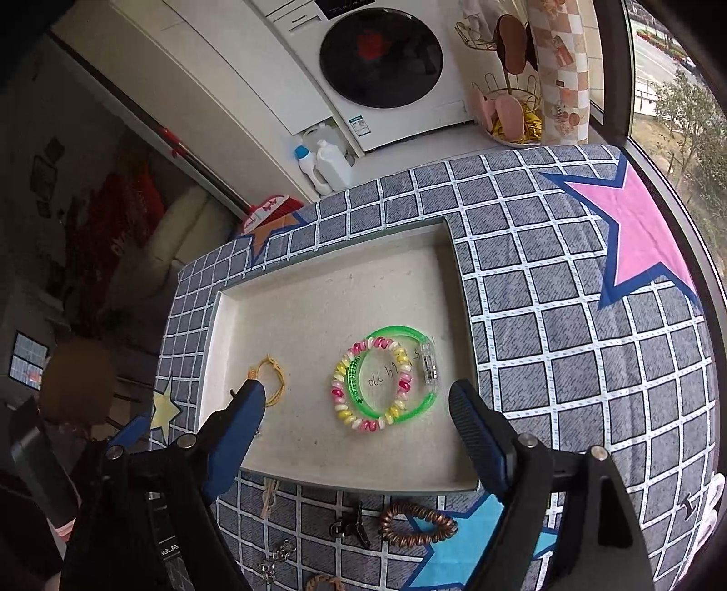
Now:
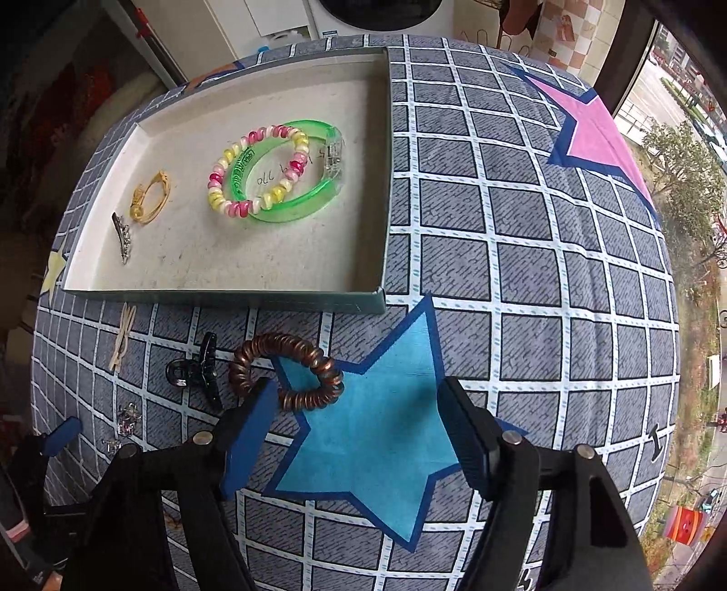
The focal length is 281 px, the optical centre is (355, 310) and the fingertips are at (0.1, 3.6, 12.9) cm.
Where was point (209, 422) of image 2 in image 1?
[360, 552]
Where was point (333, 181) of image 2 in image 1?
[434, 394]
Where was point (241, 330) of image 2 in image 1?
[380, 497]
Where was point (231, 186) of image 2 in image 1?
[351, 394]
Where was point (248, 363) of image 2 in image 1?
[390, 520]
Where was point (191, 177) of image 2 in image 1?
[301, 366]
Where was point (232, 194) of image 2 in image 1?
[354, 402]
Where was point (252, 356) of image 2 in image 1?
[393, 515]
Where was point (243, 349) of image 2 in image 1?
[386, 512]
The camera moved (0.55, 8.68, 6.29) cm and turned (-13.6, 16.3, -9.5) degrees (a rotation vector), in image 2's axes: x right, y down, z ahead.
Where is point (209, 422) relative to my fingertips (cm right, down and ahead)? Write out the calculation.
In image 1: (360, 552)
Lens distortion: too large to triangulate
Depth: about 13.9 cm
Right of the camera: about -8.6 cm
Down from the camera: about 6.6 cm
Offset = (right, down, depth) - fingertips = (-8.6, 6.6, 13.9) - (0.1, 3.6, 12.9) = (-8.7, 3.0, 1.0) cm
Between the fingers? no
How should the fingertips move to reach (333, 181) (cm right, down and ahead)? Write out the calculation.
In image 1: (434, 394)
Lens distortion: too large to triangulate
Depth: about 14.2 cm
Right of the camera: about -1.2 cm
Down from the camera: about -7.1 cm
Offset = (right, down, depth) - fingertips = (-1.2, -7.1, 14.2) - (0.1, 3.6, 12.9) = (-1.3, -10.7, 1.3) cm
Between the fingers? no
